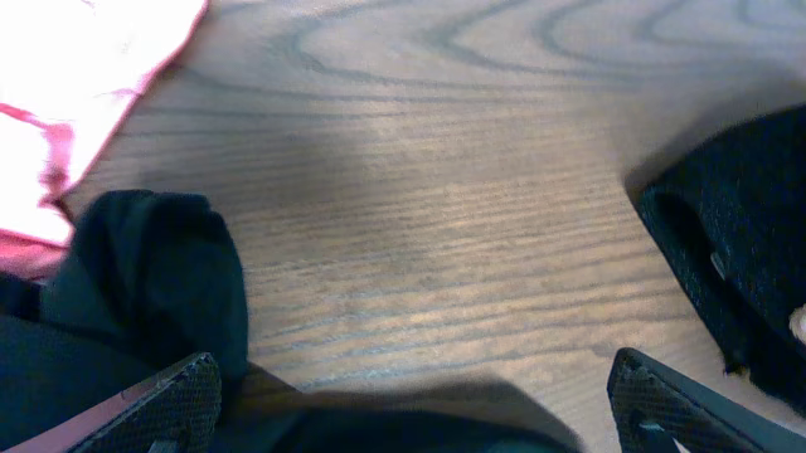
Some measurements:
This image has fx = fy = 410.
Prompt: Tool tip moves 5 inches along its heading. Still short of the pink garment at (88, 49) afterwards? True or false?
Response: True.

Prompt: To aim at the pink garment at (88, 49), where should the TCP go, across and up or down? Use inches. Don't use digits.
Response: Left: seven inches and up: two inches.

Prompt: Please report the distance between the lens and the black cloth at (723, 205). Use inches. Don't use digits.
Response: Eleven inches.

